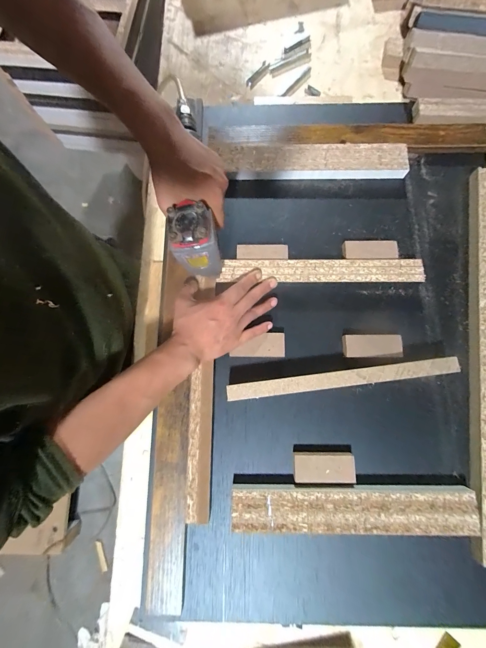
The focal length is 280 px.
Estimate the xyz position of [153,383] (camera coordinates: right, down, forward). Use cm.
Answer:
(-10.1, 6.7, 31.2)

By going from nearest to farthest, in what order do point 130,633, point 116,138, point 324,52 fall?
point 130,633, point 324,52, point 116,138

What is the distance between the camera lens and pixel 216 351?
0.38 metres

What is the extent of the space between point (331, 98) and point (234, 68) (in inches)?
7.85

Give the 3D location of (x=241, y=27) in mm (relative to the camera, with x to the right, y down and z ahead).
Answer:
(-3, -599, 562)

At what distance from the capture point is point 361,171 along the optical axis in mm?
463

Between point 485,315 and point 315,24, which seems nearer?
point 485,315

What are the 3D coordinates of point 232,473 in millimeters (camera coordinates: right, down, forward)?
(-14, 208, 389)

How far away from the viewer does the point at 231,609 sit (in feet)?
1.16

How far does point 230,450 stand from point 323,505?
0.453ft

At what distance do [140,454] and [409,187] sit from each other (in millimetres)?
606

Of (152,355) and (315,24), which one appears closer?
(152,355)

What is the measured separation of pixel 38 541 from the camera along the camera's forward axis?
3.485 feet

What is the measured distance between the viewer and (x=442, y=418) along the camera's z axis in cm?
39.2

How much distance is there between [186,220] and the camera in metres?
0.28

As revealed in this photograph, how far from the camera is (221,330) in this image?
0.37m

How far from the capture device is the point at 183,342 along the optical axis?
346 mm

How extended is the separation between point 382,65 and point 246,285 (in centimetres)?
54.5

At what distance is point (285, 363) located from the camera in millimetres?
423

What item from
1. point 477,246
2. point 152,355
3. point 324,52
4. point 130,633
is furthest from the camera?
point 324,52

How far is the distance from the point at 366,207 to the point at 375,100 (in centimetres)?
24.8

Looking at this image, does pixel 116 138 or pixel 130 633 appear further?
pixel 116 138

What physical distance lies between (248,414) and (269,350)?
10.0 cm
